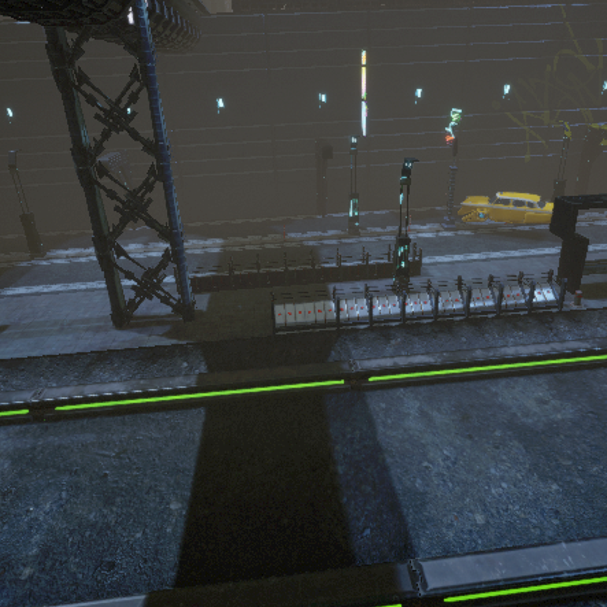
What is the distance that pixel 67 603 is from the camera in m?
8.85

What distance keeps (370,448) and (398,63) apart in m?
22.4

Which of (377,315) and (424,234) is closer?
(377,315)

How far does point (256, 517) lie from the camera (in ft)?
36.1

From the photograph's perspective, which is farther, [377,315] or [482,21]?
[482,21]

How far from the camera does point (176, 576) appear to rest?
9.93 metres

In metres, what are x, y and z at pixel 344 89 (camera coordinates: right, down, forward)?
(2.54, -13.11, 25.45)

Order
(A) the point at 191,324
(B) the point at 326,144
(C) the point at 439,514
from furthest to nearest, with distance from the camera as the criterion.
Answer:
(B) the point at 326,144 → (A) the point at 191,324 → (C) the point at 439,514

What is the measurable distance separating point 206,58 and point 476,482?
24.5 metres

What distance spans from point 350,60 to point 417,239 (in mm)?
11365

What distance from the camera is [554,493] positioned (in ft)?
36.3

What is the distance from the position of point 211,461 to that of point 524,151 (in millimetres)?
27110

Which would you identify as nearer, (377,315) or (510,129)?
(377,315)

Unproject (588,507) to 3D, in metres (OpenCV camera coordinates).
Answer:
(6.67, 4.69, 10.71)

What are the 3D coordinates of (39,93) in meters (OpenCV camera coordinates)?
(-15.16, -12.11, 24.27)

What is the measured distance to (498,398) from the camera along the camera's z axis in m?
14.1

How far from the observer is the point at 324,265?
69.8 ft

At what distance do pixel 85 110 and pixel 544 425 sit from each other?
2753cm

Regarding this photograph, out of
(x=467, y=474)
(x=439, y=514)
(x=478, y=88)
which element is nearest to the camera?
(x=439, y=514)

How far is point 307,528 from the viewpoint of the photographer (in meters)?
10.7

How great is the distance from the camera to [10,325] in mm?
17536

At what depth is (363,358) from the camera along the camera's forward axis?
15.8 metres

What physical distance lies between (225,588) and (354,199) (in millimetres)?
19366
